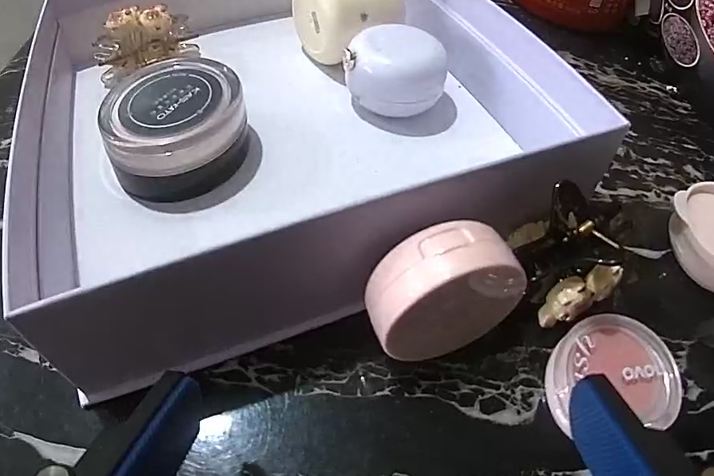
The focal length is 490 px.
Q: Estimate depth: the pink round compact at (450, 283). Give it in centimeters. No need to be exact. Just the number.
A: 13
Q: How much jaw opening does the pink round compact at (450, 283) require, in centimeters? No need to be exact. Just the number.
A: 5
